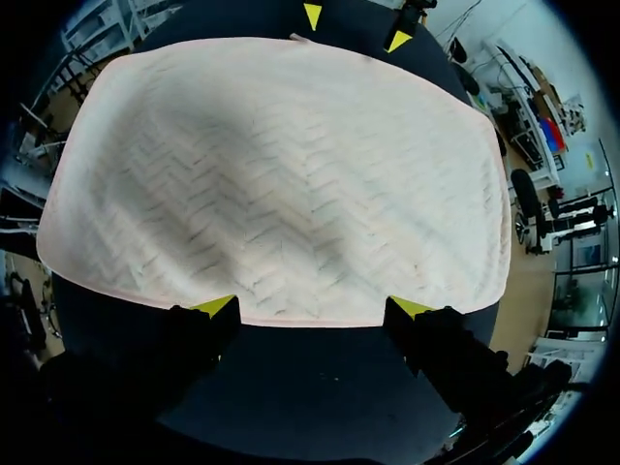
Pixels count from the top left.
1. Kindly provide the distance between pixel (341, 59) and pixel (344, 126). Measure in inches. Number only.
5.2
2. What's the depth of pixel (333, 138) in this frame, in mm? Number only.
180
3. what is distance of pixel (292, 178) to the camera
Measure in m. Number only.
0.164
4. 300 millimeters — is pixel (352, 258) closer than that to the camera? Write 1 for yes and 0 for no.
1
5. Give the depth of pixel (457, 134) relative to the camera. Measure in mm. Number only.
222
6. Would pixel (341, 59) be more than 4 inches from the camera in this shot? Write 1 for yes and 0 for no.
1
